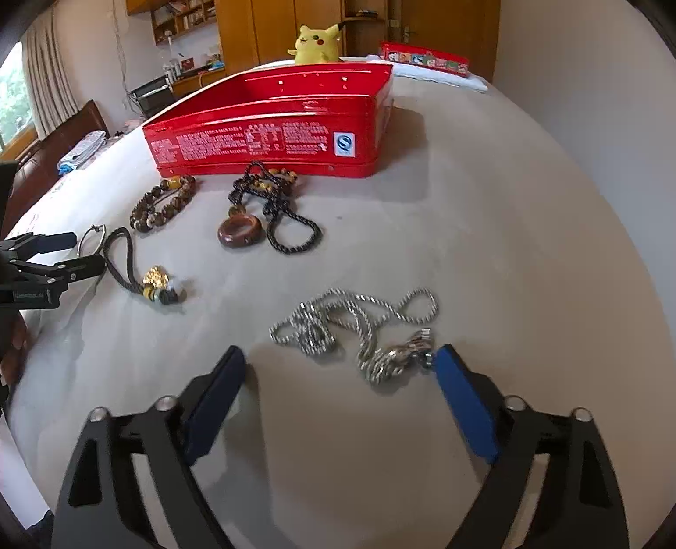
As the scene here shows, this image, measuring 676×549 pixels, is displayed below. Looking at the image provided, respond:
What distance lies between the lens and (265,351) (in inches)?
4.63

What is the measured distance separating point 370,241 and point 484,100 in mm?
551

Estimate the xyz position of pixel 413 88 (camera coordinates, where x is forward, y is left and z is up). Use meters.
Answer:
(0.437, -0.152, 0.380)

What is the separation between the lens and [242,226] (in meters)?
0.168

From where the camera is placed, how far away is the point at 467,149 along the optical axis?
0.244 m

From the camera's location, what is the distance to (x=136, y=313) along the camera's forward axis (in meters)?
0.132

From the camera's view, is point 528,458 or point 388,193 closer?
point 528,458

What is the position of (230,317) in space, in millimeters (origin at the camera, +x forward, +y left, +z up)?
(129, 55, -22)

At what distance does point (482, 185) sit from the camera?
19.8 cm

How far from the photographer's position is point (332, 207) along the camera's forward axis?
180mm

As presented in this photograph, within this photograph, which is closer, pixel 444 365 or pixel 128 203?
pixel 444 365

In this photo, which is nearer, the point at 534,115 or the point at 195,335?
the point at 195,335

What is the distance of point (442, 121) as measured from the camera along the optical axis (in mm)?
299

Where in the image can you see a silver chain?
[358, 330]

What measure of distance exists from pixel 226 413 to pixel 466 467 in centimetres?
9.9

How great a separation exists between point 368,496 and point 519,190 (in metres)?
0.254

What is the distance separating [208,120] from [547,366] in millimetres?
295

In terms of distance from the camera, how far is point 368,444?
0.297 feet
